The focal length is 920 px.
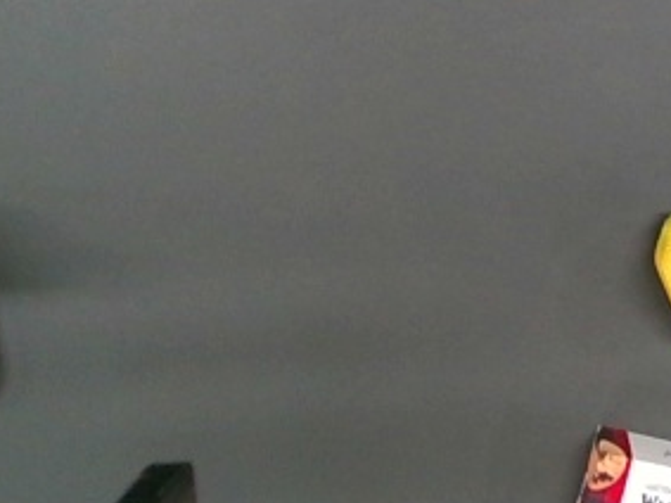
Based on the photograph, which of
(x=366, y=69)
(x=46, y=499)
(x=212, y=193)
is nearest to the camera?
(x=366, y=69)

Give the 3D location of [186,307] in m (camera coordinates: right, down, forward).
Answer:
(-0.092, 0.034, 0.619)

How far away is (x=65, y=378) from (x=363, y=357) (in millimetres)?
196

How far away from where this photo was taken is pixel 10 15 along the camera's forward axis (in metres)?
0.598

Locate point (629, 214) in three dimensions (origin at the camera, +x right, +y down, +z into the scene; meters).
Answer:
(0.182, -0.022, 0.548)

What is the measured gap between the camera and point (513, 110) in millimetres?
548

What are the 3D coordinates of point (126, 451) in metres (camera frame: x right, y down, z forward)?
(-0.133, 0.130, 0.651)

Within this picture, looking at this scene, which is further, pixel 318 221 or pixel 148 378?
pixel 148 378

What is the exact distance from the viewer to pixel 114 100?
0.597 metres

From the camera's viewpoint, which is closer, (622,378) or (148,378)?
(622,378)

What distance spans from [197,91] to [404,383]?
225 mm

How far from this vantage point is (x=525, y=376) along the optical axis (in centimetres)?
58.5

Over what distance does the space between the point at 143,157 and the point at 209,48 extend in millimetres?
81

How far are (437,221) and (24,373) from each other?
0.948 ft

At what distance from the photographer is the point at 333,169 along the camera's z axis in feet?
1.900

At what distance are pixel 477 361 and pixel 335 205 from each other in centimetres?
13.5

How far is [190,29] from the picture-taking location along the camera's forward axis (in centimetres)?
57.7

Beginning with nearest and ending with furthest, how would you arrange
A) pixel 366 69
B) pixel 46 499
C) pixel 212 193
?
pixel 366 69
pixel 212 193
pixel 46 499

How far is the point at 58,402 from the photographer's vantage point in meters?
0.652

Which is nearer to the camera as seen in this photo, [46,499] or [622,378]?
[622,378]

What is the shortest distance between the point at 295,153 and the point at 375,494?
9.09 inches

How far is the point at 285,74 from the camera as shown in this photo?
0.572 meters

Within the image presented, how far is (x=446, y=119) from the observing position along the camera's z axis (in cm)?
55.8
